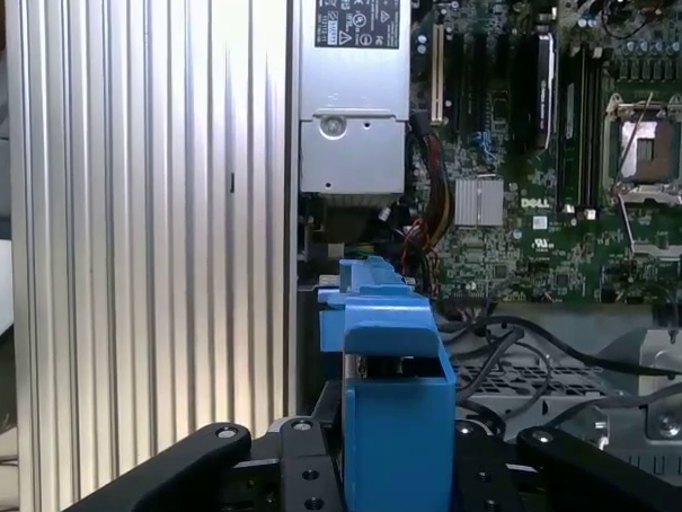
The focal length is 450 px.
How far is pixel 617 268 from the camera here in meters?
0.41

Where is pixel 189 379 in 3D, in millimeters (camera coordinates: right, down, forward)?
(-146, 120, 427)

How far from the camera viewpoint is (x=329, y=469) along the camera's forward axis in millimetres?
90

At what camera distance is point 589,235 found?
0.41m

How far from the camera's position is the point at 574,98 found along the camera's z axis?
39.2 cm

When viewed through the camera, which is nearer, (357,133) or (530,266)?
(357,133)

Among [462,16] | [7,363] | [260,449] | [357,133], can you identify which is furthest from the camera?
[7,363]

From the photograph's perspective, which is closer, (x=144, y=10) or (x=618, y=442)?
(x=618, y=442)

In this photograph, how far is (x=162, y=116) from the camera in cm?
42.1

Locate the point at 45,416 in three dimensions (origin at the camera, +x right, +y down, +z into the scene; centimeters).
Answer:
(-28.4, 15.5, 42.0)

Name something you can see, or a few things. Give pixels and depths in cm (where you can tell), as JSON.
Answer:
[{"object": "motherboard", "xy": [541, 156]}, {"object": "blue carrier", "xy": [395, 427], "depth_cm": 9.5}, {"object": "loose black cables", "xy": [507, 337]}]

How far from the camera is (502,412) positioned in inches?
13.35

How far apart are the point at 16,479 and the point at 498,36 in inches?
29.14

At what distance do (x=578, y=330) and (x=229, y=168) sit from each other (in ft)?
1.22

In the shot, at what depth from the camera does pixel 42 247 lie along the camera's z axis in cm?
42.0

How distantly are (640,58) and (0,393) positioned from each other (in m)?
0.70

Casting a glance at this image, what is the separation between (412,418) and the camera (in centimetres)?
9.5

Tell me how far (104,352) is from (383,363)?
0.41 meters
